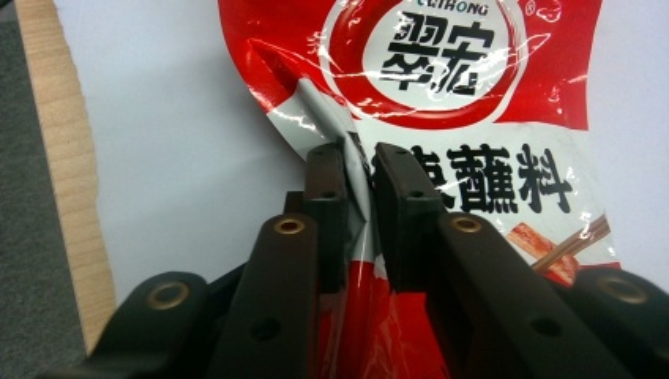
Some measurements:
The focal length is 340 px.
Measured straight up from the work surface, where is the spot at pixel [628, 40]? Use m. It's 0.000 m up.
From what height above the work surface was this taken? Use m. It's 0.116 m up.
